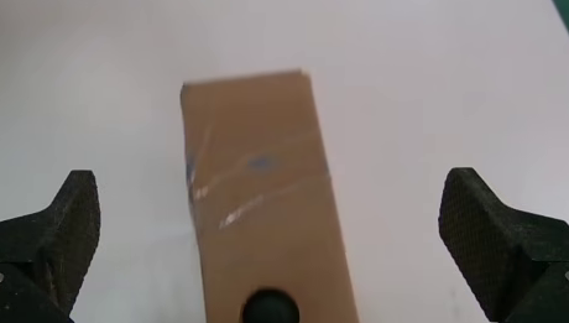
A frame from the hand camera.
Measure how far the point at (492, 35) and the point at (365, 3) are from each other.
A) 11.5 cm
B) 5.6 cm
A) 11.5 cm

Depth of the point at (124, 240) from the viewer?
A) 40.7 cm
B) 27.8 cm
A) 40.7 cm

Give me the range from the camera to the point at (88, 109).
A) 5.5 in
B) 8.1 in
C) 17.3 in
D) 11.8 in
C) 17.3 in

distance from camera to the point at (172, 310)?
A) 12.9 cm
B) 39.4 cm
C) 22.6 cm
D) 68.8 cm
B) 39.4 cm

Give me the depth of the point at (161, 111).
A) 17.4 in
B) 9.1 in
A) 17.4 in

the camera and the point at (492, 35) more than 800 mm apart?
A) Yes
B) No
B) No

